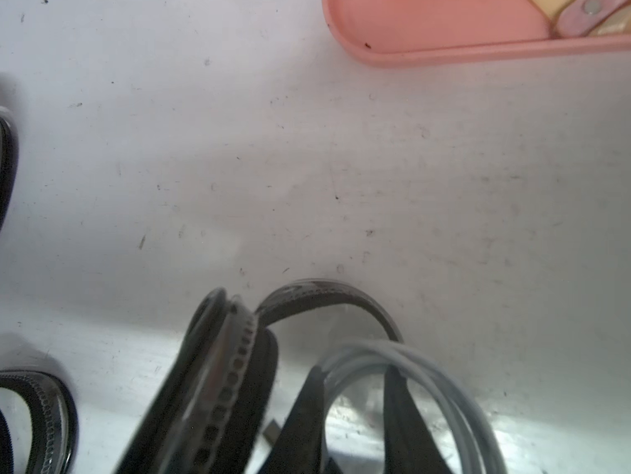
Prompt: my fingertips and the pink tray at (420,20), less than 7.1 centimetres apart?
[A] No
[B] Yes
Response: A

